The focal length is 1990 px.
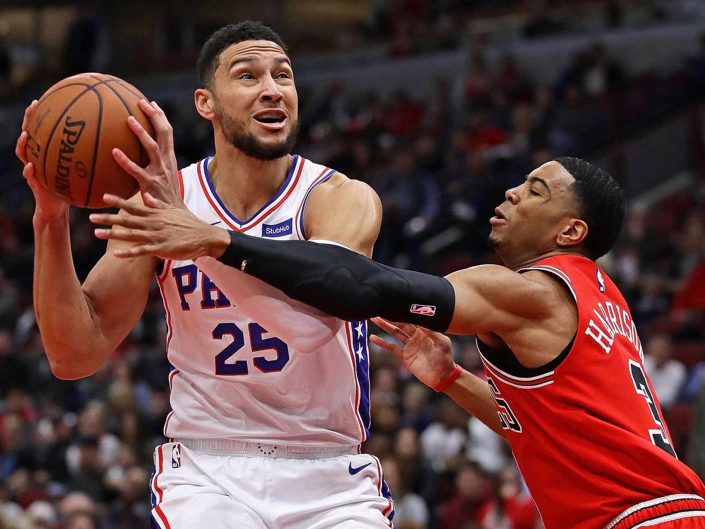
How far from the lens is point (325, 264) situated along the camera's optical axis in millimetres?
6883

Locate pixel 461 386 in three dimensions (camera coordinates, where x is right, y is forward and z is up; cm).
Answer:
(49, 888, -54)

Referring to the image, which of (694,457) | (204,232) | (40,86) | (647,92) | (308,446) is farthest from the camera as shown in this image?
(40,86)

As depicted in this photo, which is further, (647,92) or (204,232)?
(647,92)

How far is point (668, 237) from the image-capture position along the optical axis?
74.3ft

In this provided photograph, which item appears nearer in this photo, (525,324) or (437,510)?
(525,324)

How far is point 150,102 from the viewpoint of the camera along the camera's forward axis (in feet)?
24.2

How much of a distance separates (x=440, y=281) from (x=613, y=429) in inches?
32.5

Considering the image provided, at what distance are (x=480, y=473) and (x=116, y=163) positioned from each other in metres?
10.0

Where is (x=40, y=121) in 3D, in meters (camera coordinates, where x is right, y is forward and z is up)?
(-1.10, 6.99, 0.50)

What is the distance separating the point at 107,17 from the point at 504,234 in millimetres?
39824

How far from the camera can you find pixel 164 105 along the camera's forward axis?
122ft

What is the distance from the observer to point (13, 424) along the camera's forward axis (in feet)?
78.5

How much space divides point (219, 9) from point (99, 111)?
3987 cm

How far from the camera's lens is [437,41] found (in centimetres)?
3775

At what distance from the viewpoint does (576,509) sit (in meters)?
7.31

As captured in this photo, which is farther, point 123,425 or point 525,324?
point 123,425

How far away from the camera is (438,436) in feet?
60.6

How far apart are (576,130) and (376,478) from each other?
2033 cm

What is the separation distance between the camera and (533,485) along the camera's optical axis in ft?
25.1

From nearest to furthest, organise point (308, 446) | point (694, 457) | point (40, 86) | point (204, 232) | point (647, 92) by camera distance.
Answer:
1. point (204, 232)
2. point (308, 446)
3. point (694, 457)
4. point (647, 92)
5. point (40, 86)

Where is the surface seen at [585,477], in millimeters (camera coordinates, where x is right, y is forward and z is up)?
(849, 7256, -778)

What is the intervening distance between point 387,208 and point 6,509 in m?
6.81
